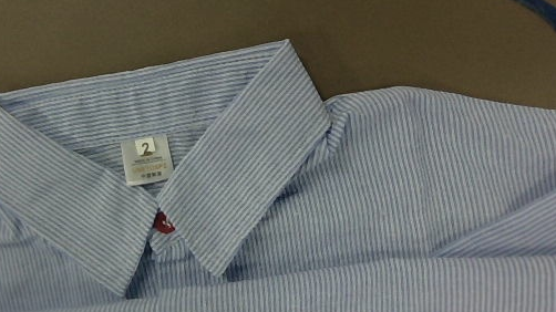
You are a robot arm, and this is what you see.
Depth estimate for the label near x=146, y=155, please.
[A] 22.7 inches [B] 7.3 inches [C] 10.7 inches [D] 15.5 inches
C
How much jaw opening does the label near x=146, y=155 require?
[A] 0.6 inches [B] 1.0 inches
B
